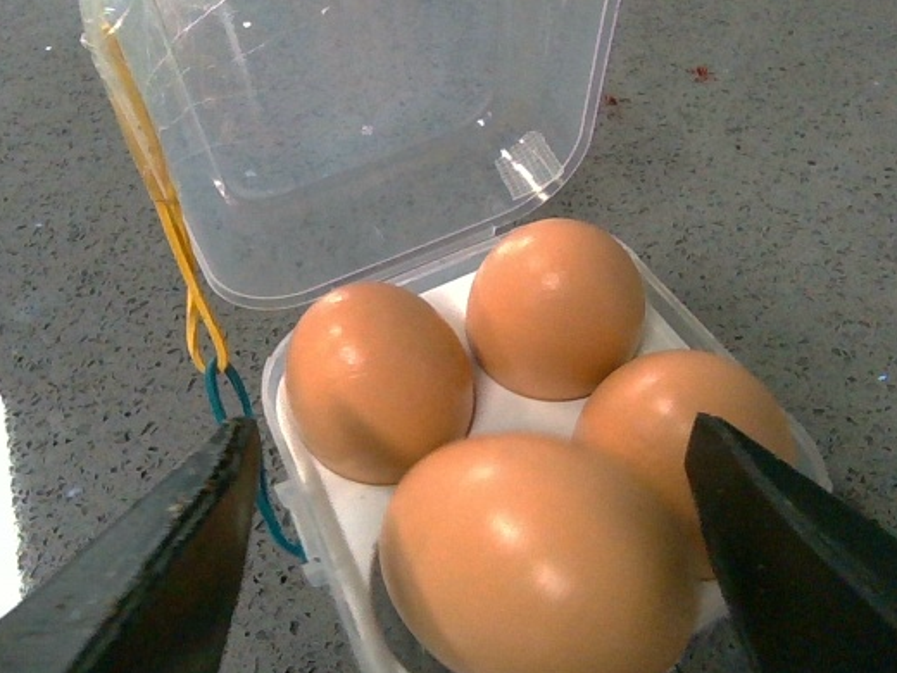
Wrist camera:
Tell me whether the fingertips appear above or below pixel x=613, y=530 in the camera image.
above
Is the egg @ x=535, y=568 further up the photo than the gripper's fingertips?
no
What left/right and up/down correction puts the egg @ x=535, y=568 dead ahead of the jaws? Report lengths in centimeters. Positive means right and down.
+1.1, +1.4
